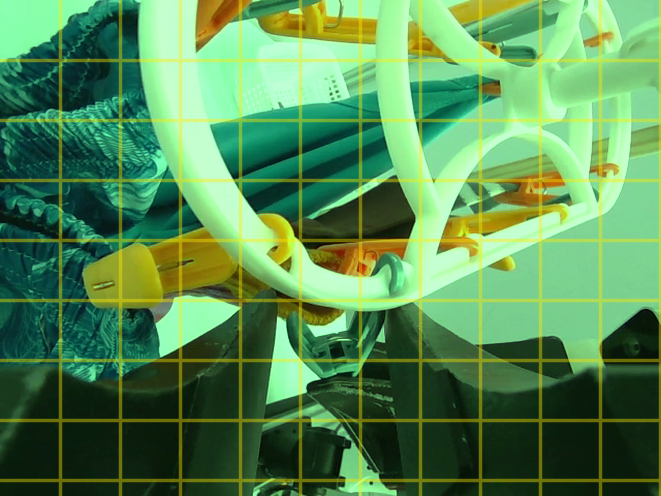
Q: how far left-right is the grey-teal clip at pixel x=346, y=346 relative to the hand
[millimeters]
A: 6 millimeters right.
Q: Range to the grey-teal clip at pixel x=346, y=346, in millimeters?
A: 135 millimeters.
